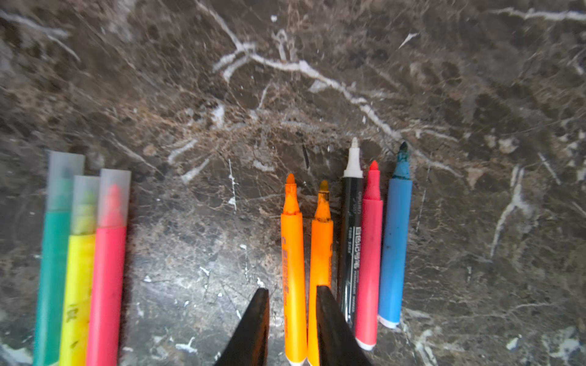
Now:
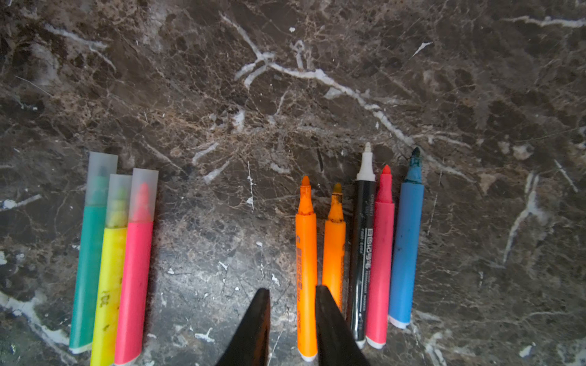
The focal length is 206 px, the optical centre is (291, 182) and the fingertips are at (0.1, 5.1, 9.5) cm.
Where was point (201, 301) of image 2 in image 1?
[182, 309]
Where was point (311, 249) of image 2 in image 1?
[298, 250]
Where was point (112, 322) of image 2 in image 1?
[81, 338]
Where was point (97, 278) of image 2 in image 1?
[62, 290]
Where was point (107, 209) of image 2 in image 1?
[73, 214]
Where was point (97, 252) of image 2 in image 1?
[61, 261]
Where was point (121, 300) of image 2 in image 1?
[91, 313]
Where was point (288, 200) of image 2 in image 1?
[272, 200]
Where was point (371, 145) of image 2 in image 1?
[358, 140]
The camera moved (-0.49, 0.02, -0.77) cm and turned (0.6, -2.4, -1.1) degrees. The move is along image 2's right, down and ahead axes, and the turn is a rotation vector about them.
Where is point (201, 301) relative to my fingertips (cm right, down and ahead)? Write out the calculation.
Same point in image 1: (182, 309)
Lens distortion: small
With the camera's turn undone = (182, 309) rotated by (-0.6, 2.4, 1.1) degrees = (190, 307)
Parallax in x = 190 - 201 = -11 px
Pixels from centre = 190 - 291 = -101 px
Depth = (focal length * move right - pixels from centre * move ahead) / parallax = (206 * (-0.49) - (-101) * (-0.77)) / (-11) = (-100.94 - 77.77) / (-11) = -178.71 / (-11) = 16.2 cm
Right of the camera: about -7.1 cm
Down from the camera: about 8.8 cm
From the fingertips = (right, down, depth) - fingertips = (-7.1, 8.8, 16.2) - (0.1, 5.1, 9.5) = (-7.2, 3.7, 6.7) cm
Between the fingers? no
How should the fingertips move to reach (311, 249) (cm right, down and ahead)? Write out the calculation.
Same point in image 1: (298, 250)
Lens distortion: small
With the camera's turn undone = (298, 250) rotated by (-0.6, 2.4, 1.1) degrees = (305, 253)
Parallax in x = 305 - 311 = -6 px, too small to triangulate
Depth by eye: about 14.6 cm
Right of the camera: about 1.4 cm
Down from the camera: about 4.5 cm
From the fingertips = (right, down, depth) - fingertips = (1.4, 4.5, 14.6) - (0.1, 5.1, 9.5) = (1.3, -0.6, 5.1) cm
Between the fingers? no
